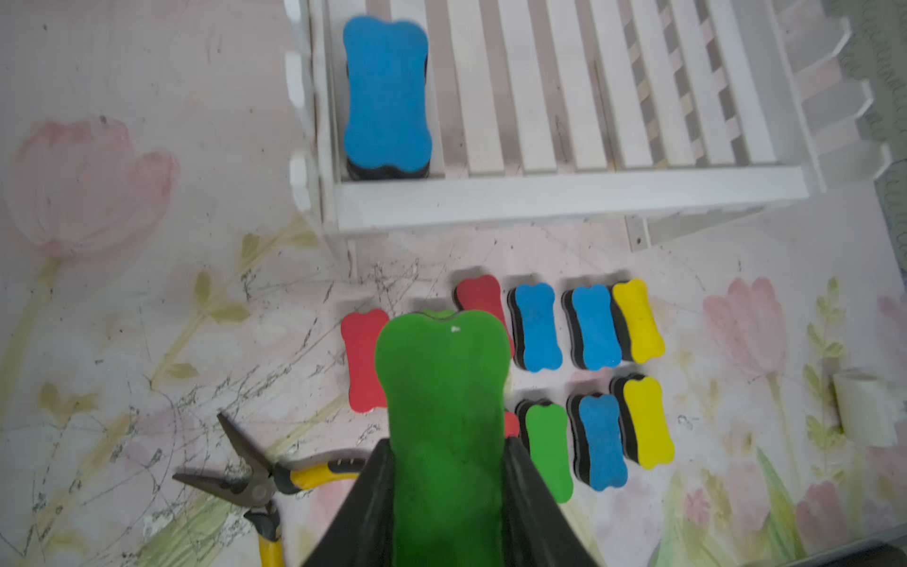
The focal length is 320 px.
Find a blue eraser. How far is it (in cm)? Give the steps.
Pixel: (389, 136)
Endpoints: (350, 97), (424, 97)
Size in pixels = 424 - 350 = 74 px
Real size ~ 3.2 cm
Depth = focal length * real size / size in pixels = 320 * 3.2 / 74 = 13.8 cm
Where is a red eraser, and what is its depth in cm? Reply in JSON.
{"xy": [360, 327], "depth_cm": 24.8}
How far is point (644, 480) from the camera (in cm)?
29.5
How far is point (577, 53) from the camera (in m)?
0.185
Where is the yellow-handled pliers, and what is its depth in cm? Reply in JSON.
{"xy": [250, 494], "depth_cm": 22.6}
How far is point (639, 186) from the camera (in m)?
0.166
